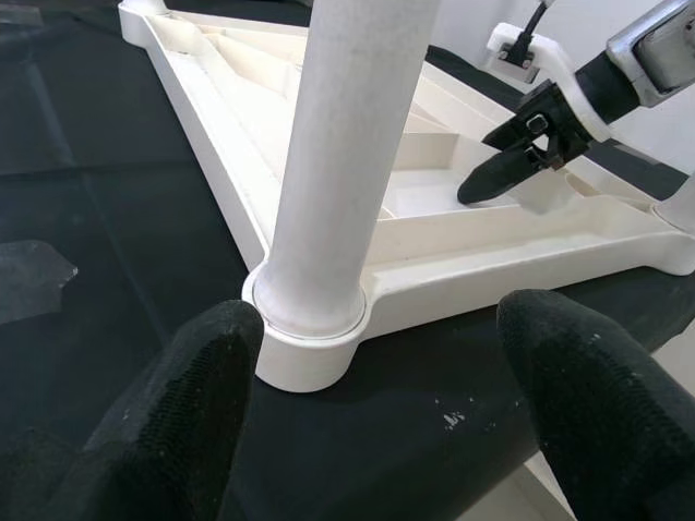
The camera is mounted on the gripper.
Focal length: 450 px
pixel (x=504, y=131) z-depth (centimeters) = 36.9
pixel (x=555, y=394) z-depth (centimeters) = 7.8
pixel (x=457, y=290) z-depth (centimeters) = 24.4
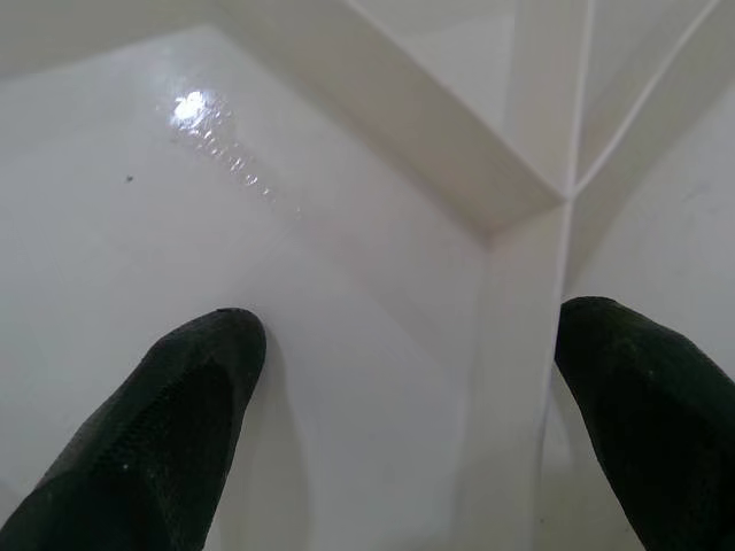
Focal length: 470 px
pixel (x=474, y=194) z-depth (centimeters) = 10.7
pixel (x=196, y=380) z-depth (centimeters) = 7.3
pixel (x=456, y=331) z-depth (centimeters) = 10.8
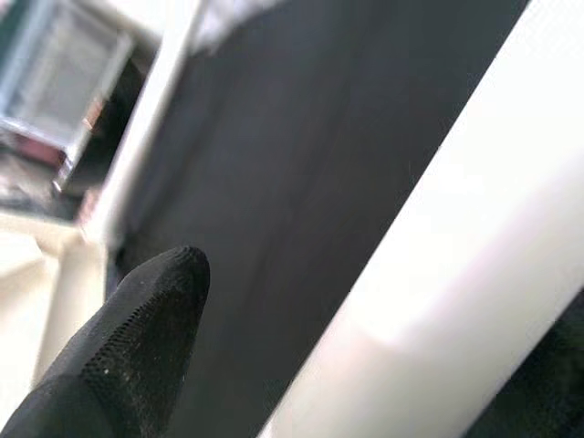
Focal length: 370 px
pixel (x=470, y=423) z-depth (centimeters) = 6.1
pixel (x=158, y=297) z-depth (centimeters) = 7.0
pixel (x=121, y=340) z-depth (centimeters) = 6.1
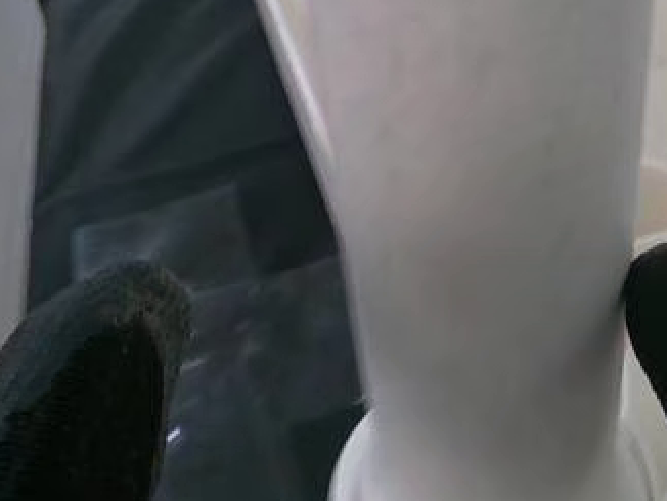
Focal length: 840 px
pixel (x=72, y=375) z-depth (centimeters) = 7.5
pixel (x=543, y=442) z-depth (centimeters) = 10.3
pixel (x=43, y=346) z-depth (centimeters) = 7.7
